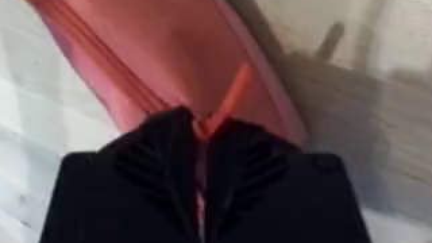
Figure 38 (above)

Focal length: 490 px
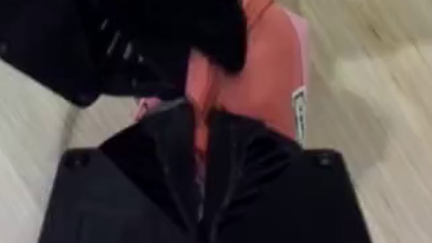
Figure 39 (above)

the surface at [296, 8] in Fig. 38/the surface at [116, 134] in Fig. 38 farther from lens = The surface at [116, 134] in Fig. 38.
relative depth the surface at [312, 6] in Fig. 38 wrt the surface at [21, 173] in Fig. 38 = -19.3 cm.
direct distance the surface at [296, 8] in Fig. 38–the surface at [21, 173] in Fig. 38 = 29.8 cm.
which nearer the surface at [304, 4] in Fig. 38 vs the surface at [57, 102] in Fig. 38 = The surface at [304, 4] in Fig. 38.
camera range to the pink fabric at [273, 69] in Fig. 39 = 23.8 cm.
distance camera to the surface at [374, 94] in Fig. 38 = 23.2 cm.
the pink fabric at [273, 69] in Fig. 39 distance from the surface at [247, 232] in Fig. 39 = 11.3 cm.
